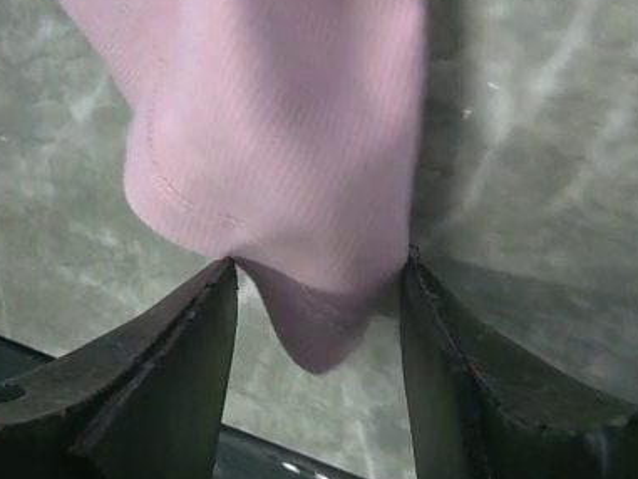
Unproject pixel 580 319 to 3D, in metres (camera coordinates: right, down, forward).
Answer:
(0.053, 0.016, 0.134)

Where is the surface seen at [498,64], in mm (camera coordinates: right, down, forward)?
(34, -34, 124)

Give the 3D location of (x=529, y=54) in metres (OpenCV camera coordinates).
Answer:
(0.040, -0.035, 0.120)

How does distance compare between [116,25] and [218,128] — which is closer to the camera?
[218,128]

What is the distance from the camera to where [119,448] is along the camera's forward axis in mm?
78

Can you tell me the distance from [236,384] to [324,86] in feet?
0.346

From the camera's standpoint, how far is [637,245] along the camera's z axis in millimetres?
122

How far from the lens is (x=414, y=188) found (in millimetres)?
143

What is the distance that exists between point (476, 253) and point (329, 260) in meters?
0.032

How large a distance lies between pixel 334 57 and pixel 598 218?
59 millimetres

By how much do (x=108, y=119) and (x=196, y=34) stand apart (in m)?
0.075

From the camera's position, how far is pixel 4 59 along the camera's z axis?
0.657 feet

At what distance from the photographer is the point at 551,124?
0.123m

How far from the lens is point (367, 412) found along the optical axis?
0.173 meters

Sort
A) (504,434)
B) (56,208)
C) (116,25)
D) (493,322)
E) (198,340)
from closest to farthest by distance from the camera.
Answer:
(504,434), (198,340), (493,322), (116,25), (56,208)

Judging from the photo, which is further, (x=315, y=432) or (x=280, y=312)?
(x=315, y=432)

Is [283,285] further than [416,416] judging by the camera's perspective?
Yes

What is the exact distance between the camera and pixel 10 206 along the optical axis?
22.4 centimetres

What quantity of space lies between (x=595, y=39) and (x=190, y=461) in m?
0.101

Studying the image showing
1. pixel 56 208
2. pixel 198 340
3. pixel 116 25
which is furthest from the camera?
pixel 56 208

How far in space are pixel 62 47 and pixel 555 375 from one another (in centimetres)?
16.0

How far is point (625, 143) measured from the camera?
0.117 m

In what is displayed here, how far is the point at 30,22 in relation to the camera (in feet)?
0.617
